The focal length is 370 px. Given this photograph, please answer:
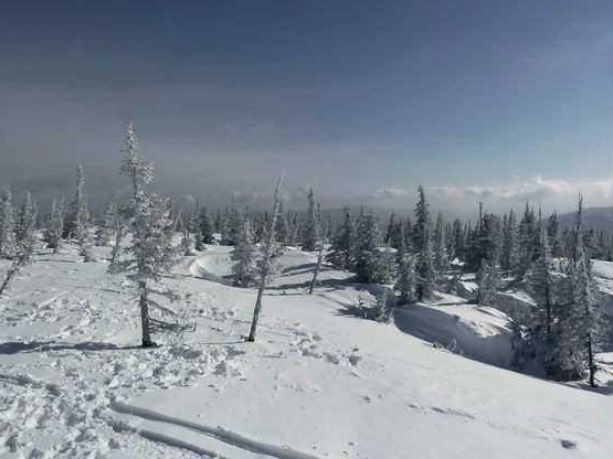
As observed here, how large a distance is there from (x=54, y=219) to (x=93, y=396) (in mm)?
67555

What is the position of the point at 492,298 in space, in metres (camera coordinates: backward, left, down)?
(-53.27, -26.72, 9.97)

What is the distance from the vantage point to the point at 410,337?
1342 inches

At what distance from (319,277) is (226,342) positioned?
128 ft

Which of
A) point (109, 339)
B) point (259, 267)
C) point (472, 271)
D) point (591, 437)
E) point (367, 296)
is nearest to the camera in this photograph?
point (591, 437)

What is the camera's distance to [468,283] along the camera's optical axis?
64.6m

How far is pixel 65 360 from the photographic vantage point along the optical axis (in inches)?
669

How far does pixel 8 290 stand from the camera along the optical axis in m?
30.0

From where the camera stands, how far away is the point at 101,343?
65.3 feet

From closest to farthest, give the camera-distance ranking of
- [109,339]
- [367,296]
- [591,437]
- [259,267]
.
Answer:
[591,437], [109,339], [259,267], [367,296]

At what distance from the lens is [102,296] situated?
3052 cm

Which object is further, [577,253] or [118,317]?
[577,253]

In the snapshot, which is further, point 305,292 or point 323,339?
point 305,292

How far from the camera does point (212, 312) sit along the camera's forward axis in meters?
28.4

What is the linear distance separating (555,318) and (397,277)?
21338mm

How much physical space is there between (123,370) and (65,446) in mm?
5387

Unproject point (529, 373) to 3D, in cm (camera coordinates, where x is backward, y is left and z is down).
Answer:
(-3796, -2287, 1479)

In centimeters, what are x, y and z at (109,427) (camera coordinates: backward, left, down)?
(-1203, 648, 655)

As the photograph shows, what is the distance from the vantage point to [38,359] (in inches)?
669

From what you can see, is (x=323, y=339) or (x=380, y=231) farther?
(x=380, y=231)

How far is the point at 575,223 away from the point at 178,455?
71491mm

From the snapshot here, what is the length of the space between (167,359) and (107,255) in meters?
52.5

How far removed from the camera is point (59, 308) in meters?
25.9
